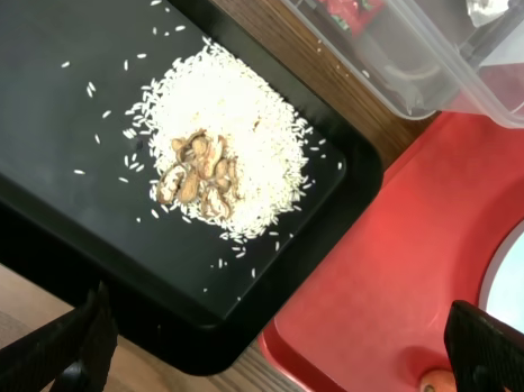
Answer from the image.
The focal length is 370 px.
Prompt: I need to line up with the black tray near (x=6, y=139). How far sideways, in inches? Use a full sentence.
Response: In the left-right direction, the black tray near (x=6, y=139) is displaced from the claw by 6.7 inches left.

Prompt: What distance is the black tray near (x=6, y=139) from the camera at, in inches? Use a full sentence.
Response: The distance from the camera to the black tray near (x=6, y=139) is 8.8 inches.

